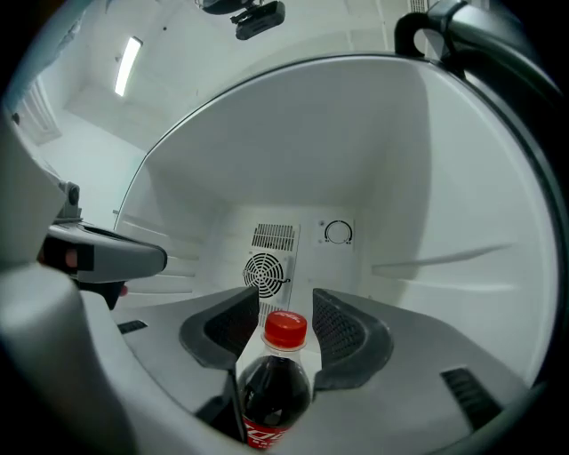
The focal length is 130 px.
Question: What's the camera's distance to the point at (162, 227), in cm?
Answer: 26.2 centimetres

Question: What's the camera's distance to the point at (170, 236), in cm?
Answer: 28.4 centimetres

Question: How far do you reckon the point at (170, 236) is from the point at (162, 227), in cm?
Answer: 3.4 centimetres

